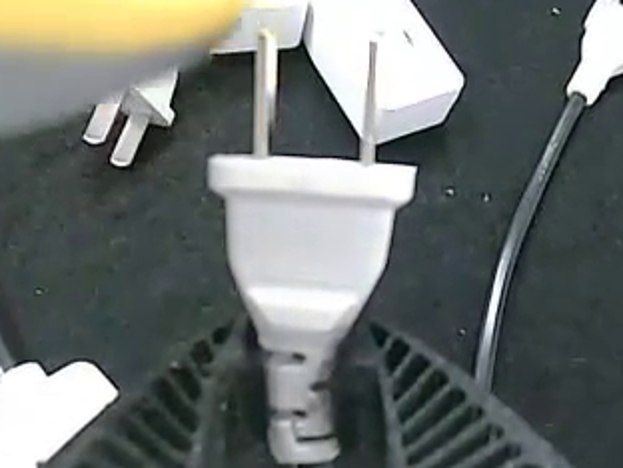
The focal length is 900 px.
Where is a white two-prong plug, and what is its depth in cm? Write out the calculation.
Location: (308, 221)
Endpoints: (227, 224), (382, 269)
Size in the image = sqrt((382 - 227)**2 + (269 - 224)**2) = 161 px
Actual size ~ 1.9 cm
Depth = focal length * actual size / size in the image = 900 * 1.9 / 161 = 10.6 cm
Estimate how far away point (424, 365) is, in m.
0.11
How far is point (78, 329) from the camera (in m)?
0.21
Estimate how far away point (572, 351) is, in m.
0.24
